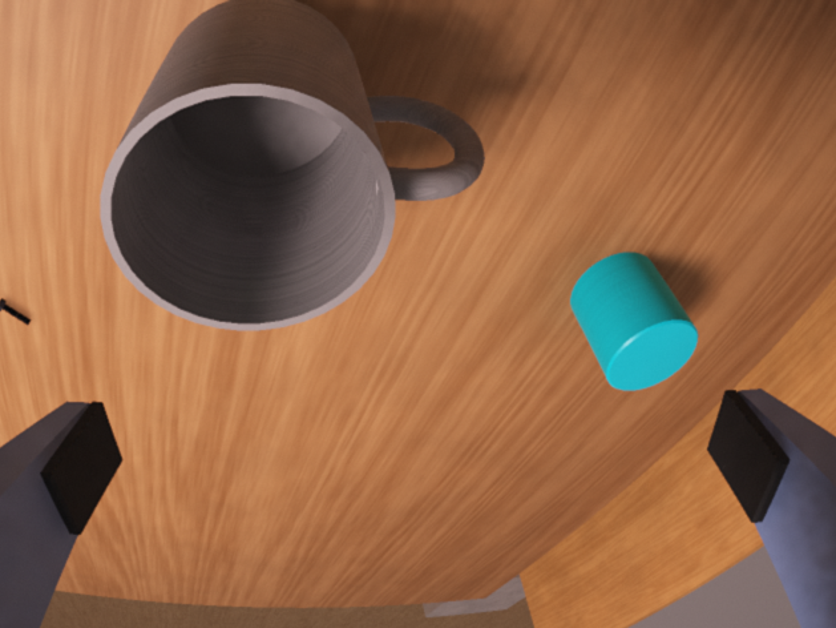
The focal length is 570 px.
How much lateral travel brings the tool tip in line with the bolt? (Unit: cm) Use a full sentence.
Centering the tool tip on the bolt calls for a sideways translation of 21.5 cm left.

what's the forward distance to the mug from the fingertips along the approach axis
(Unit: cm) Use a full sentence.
The approach-axis offset between the TCP and the mug is 17.1 cm.

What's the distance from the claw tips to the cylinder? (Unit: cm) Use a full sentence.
Measured at the fingertips, my distance to the cylinder is 22.9 cm.

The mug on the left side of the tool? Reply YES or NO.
YES

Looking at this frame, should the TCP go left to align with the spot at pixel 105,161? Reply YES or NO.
YES

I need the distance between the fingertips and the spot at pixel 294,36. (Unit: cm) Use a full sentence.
The separation between the fingertips and the spot at pixel 294,36 measures 12.9 cm.

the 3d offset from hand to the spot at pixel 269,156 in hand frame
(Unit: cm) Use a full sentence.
The TCP reaches the spot at pixel 269,156 after a tool-frame translation of 6.0 cm left, 1.4 cm up and 16.9 cm forward.

